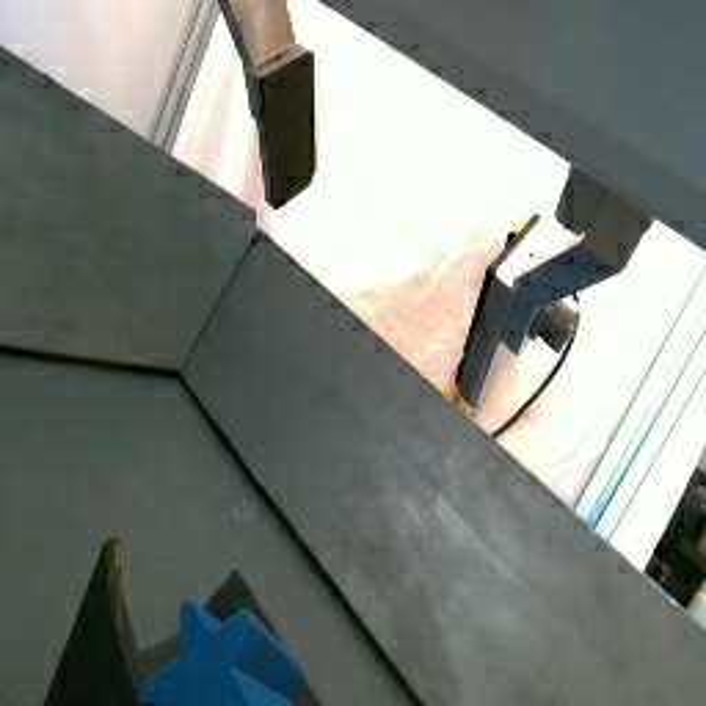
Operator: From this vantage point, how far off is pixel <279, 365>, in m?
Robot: 0.510 meters.
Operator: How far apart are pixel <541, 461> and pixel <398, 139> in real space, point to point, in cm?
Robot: 39.5 centimeters.
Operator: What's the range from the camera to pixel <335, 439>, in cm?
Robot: 45.5 centimeters.
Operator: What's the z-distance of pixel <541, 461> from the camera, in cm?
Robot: 51.8 centimeters.
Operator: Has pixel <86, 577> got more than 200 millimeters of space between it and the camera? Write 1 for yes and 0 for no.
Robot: 1
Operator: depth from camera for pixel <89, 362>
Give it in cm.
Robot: 42.3 centimeters.
